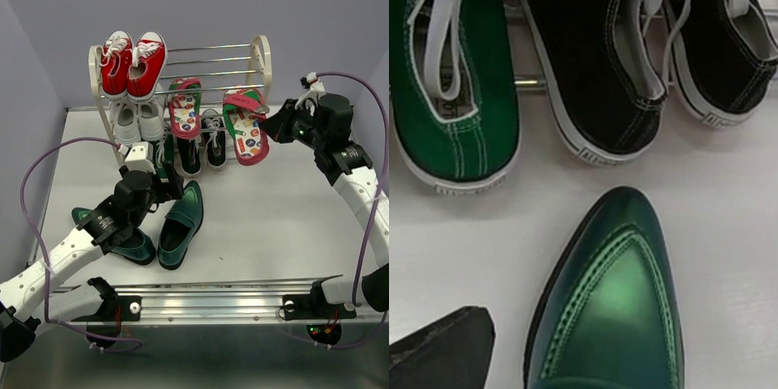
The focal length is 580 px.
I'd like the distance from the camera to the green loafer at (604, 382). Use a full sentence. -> In camera coordinates, the green loafer at (604, 382) has a depth of 29 cm.
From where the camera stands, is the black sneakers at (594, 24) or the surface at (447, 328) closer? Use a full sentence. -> Of the black sneakers at (594, 24) and the surface at (447, 328), the shallower in depth is the surface at (447, 328).
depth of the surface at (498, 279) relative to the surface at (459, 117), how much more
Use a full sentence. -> The camera's distance to the surface at (498, 279) is greater than its distance to the surface at (459, 117) by 8 cm.
